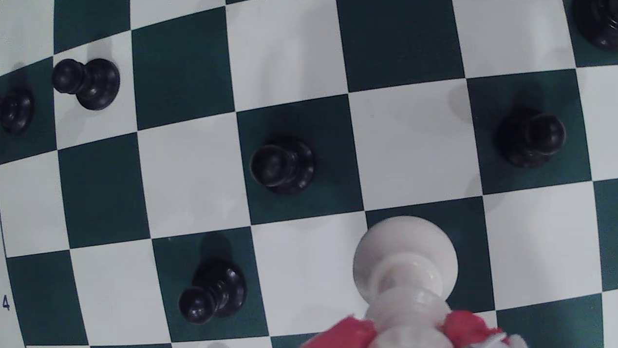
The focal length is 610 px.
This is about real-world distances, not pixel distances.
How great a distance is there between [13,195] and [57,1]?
7.8cm

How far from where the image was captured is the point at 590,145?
0.18 metres

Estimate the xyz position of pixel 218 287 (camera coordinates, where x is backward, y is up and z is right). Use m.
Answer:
(-0.184, -0.035, -0.029)

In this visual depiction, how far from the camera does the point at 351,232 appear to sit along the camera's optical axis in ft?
0.62

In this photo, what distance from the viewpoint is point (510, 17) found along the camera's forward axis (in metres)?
0.18

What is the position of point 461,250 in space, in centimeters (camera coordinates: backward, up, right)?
(-18.4, -2.4, 4.8)

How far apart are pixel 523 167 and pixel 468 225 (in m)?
0.03

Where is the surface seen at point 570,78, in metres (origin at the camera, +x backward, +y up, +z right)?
(-0.177, 0.032, 0.083)

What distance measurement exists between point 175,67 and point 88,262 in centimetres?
7.7

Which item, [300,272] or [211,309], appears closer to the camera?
[211,309]

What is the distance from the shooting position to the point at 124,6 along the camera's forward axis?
0.20 m

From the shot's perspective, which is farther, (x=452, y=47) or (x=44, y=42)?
(x=44, y=42)

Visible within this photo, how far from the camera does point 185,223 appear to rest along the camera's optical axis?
0.20 meters

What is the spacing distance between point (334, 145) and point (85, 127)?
9.3 centimetres

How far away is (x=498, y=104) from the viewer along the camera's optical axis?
0.18m

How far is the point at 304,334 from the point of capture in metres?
0.19

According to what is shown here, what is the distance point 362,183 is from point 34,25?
0.15m

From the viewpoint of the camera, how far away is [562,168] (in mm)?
178

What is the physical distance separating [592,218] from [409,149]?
6.4cm

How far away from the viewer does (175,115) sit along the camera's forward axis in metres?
0.20

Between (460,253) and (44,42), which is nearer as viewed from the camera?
(460,253)
